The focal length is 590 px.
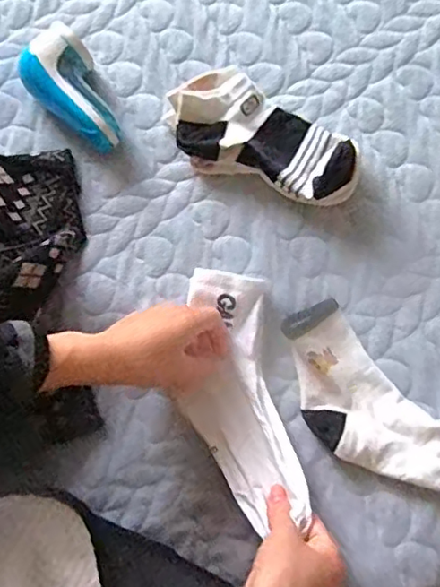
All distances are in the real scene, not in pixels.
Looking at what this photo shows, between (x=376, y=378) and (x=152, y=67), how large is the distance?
0.389 m

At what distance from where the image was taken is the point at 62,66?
55.9cm

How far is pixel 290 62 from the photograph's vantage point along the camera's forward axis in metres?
0.612

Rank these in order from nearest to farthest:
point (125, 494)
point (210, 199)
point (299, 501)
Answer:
point (299, 501) → point (125, 494) → point (210, 199)

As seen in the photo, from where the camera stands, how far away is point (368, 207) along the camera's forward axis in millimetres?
572

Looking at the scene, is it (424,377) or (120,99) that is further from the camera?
(120,99)

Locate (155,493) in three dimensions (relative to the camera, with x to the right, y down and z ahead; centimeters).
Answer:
(-5.5, 17.3, 52.3)

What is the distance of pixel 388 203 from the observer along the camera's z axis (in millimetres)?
572

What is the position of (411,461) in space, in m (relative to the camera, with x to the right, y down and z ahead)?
(0.162, 0.140, 0.499)

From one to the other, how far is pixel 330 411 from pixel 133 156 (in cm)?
31.5

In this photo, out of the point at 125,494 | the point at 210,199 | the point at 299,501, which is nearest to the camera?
the point at 299,501

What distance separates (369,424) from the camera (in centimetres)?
51.3

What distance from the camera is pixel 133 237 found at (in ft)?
1.886

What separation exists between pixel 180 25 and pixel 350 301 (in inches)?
13.67

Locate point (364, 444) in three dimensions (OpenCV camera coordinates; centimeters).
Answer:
(12.3, 12.7, 50.5)

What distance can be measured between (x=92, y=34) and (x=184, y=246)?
0.262 metres

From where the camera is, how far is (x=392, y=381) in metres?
0.536

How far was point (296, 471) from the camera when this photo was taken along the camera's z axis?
0.484 meters

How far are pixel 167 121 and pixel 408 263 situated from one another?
279 mm

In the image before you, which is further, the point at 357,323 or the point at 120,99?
the point at 120,99

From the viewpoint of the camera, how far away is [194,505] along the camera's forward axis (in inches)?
20.40

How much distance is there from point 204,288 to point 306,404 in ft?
0.452

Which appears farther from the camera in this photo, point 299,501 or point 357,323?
point 357,323
